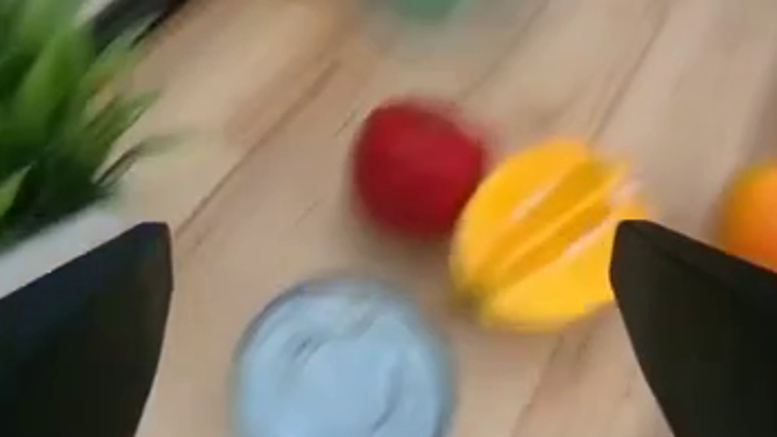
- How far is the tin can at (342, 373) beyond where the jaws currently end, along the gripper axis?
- For the fingertips to be even with the tin can at (342, 373), the arm must advance 13.3 centimeters.
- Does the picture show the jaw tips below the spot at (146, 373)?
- No.
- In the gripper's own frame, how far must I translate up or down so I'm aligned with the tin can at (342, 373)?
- The up/down move of the end effector in its own frame that lines it up with the tin can at (342, 373) is 12.9 centimeters down.
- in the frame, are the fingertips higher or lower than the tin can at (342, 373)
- The fingertips are higher in the frame.
